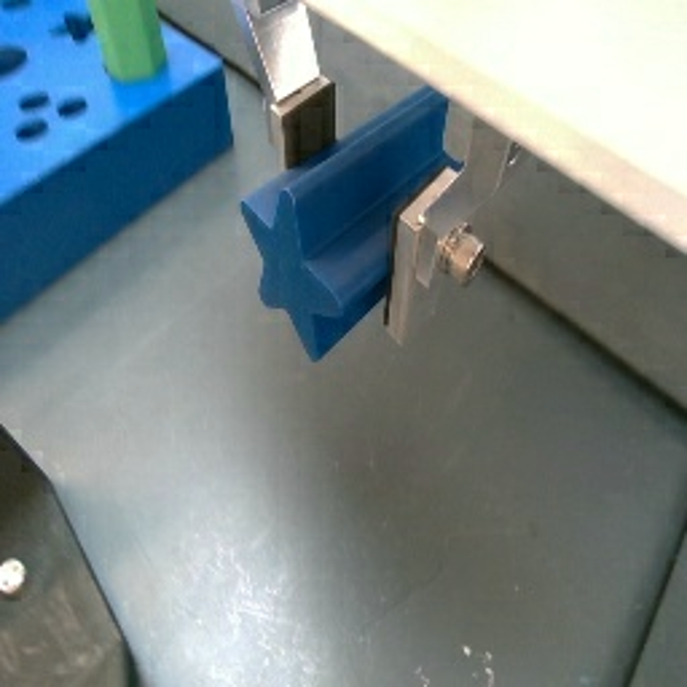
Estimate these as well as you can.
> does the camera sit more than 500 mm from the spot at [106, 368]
No.
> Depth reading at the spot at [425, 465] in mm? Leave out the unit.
209
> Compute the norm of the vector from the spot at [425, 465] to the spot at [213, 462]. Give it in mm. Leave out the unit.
105
